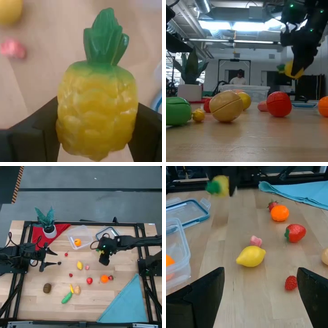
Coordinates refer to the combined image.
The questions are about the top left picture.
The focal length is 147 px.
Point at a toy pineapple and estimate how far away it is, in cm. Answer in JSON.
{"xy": [97, 108], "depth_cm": 6.7}
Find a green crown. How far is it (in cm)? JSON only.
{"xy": [105, 36], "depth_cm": 8.1}
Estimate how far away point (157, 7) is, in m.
0.203
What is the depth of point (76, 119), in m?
0.069
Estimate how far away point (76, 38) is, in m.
0.207
